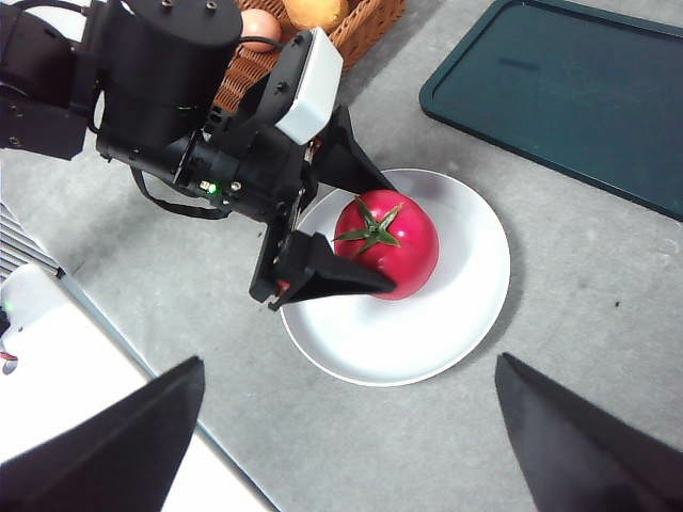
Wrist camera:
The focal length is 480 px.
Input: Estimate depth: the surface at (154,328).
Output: 44.7 centimetres.
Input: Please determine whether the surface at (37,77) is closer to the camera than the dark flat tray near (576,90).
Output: Yes.
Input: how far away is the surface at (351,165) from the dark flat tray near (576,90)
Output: 21.8 centimetres.
